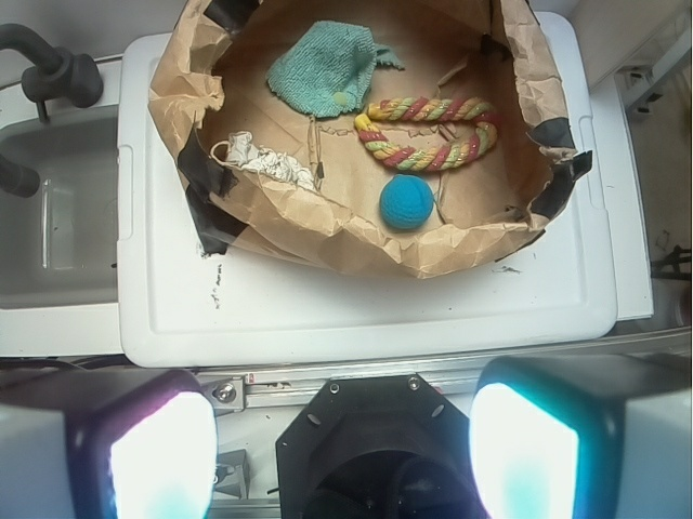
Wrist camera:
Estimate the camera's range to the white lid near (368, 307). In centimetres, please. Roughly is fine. 28
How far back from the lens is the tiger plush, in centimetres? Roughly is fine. can't see any tiger plush
